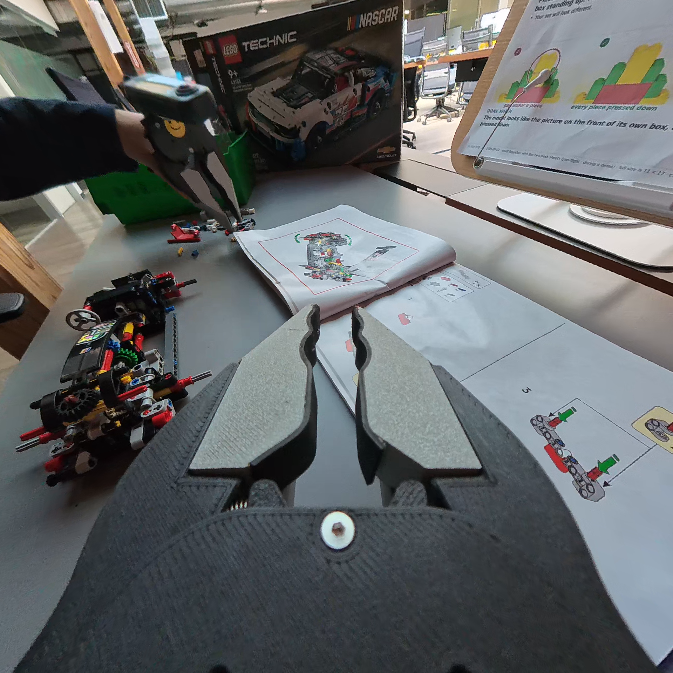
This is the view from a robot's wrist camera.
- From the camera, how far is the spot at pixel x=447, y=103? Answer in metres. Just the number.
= 4.528
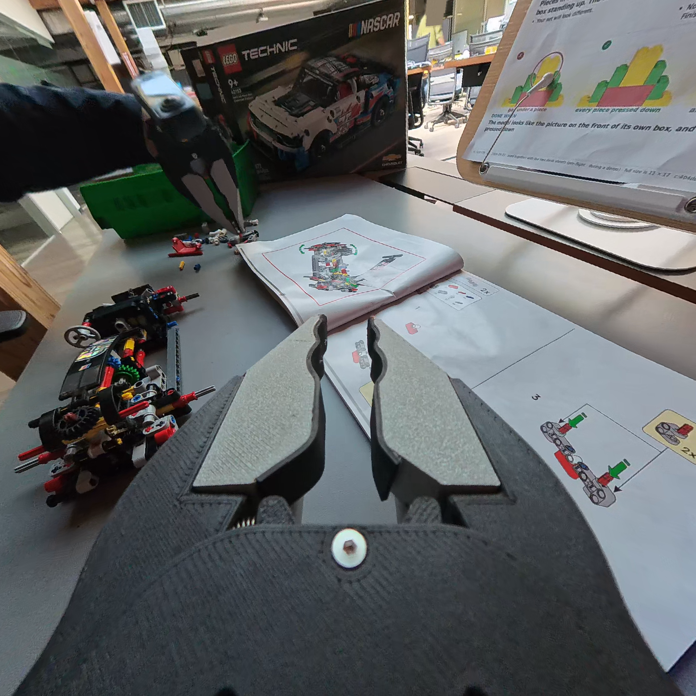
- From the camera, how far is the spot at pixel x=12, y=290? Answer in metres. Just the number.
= 0.805
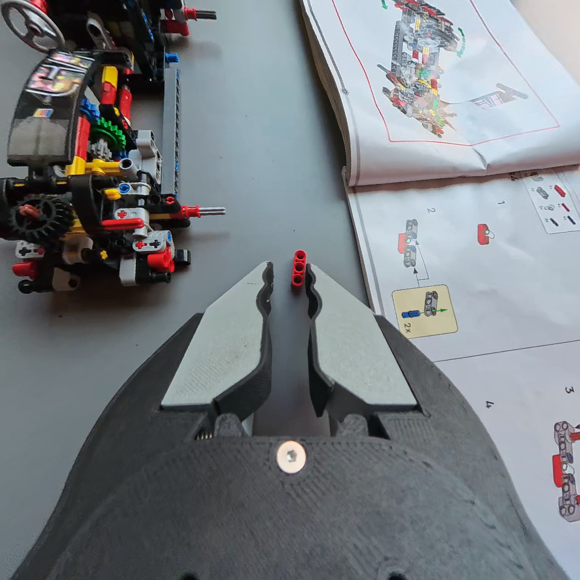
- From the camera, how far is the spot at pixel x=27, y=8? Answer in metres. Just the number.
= 0.123
